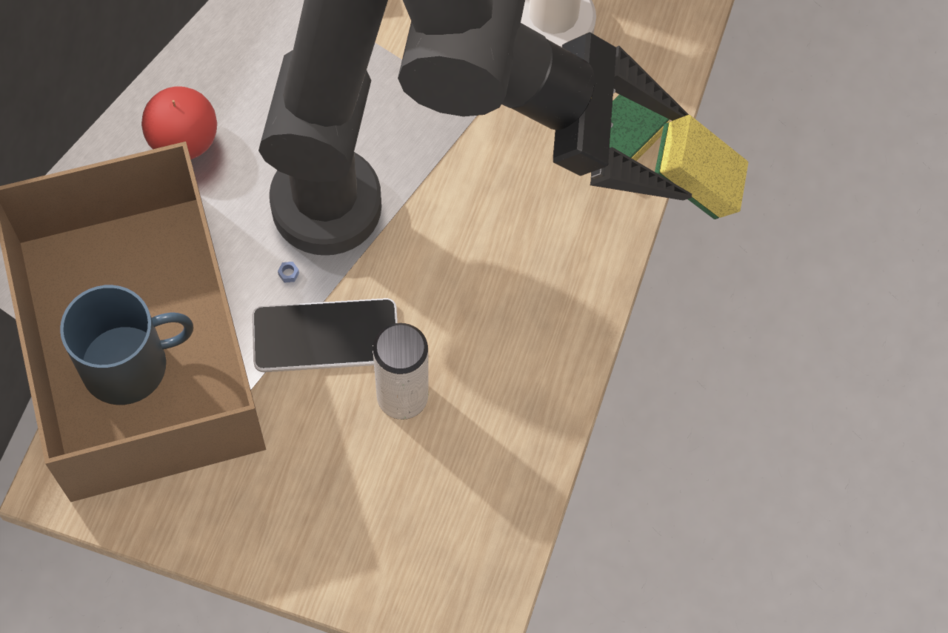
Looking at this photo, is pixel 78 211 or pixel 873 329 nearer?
pixel 78 211

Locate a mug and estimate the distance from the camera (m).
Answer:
(113, 338), 1.728 m

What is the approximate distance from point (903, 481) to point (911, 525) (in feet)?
0.237

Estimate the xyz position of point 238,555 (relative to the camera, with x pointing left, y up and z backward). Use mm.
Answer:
(233, -236, -1648)

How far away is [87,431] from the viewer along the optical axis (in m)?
1.691

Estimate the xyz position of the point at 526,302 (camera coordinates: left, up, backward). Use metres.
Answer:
(-0.055, 0.014, -1.765)

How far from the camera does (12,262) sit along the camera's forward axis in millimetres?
1663

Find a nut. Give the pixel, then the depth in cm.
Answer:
[288, 266], 176.7 cm

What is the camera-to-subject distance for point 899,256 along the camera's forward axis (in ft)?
9.100

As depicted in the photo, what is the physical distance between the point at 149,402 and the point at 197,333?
88 millimetres

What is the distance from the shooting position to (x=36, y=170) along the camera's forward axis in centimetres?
237.4

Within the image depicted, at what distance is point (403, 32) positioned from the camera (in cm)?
189.6

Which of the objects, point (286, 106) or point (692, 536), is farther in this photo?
point (692, 536)

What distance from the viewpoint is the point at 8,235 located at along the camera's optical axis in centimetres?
168.9

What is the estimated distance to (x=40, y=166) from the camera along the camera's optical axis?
238.2 centimetres

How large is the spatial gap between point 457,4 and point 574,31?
1.819 ft

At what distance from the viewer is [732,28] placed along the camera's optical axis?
9.662 feet

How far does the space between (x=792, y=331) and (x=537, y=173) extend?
39.78 inches

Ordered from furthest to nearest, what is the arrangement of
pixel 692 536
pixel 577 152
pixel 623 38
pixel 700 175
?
pixel 692 536, pixel 623 38, pixel 700 175, pixel 577 152
